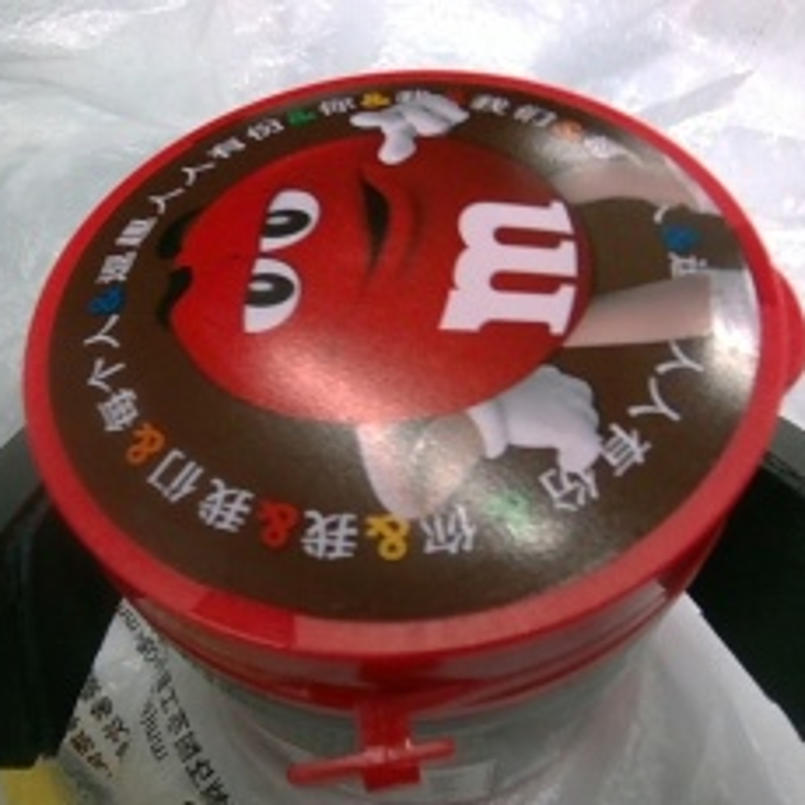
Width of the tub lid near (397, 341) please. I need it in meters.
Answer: Close to 0.057 m.
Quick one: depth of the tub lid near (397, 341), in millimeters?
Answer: 58 mm from the camera.
